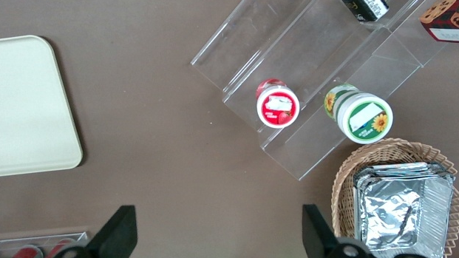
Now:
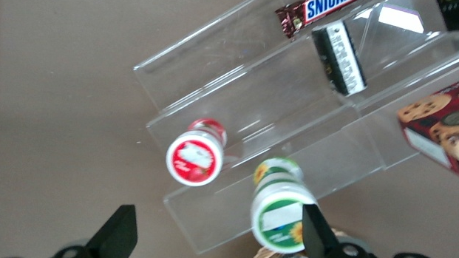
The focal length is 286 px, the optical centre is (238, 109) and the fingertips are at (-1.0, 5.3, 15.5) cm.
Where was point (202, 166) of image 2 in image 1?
[286, 110]
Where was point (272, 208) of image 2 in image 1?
[354, 113]
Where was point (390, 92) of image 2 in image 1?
[409, 5]
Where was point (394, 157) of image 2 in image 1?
[427, 56]
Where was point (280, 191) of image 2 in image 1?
[356, 100]
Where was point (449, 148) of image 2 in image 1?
out of view
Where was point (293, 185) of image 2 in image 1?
[363, 93]
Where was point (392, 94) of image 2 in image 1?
[412, 6]
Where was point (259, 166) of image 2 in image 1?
[326, 97]
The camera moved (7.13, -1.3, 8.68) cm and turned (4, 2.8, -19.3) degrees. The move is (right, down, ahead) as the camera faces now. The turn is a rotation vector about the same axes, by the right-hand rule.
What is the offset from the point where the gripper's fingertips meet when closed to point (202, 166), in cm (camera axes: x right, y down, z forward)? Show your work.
Same point in image 1: (286, 110)
Lens distortion: small
With the camera's turn undone = (286, 110) rotated by (-4, -2.8, 19.3) degrees = (266, 143)
Shift in x = 266 − 202 = 64 px
Pixels from centre = 266 − 238 = 28 px
Depth = (focal length × move right − pixels from centre × move ahead) / shift = (286 × 7.13 − 28 × 8.68) / 64 = (2039.18 − 243.04) / 64 = 1796.14 / 64 = 28.1 cm
Right of the camera = (x − centre x) × depth / focal length = (202 − 238) × 28.1 / 286 = -3.5 cm
Down from the camera = (y − centre y) × depth / focal length = (166 − 109) × 28.1 / 286 = 5.6 cm
Offset = (right, down, depth) − fingertips = (-3.5, 5.6, 28.1) − (-1.0, 5.3, 15.5) = (-2.5, 0.3, 12.6) cm
Between the fingers? no
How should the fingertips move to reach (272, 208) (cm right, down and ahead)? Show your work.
Same point in image 1: (354, 113)
Lens distortion: small
With the camera's turn undone = (354, 113) rotated by (-4, -2.8, 19.3) degrees = (328, 168)
Shift in x = 328 − 272 = 56 px
Pixels from centre = 328 − 238 = 90 px
Depth = (focal length × move right − pixels from centre × move ahead) / shift = (286 × 7.13 − 90 × 8.68) / 56 = (2039.18 − 781.2) / 56 = 1257.98 / 56 = 22.5 cm
Right of the camera = (x − centre x) × depth / focal length = (272 − 238) × 22.5 / 286 = 2.7 cm
Down from the camera = (y − centre y) × depth / focal length = (208 − 109) × 22.5 / 286 = 7.8 cm
Offset = (right, down, depth) − fingertips = (2.7, 7.8, 22.5) − (-1.0, 5.3, 15.5) = (3.7, 2.5, 7.0) cm
Between the fingers? no
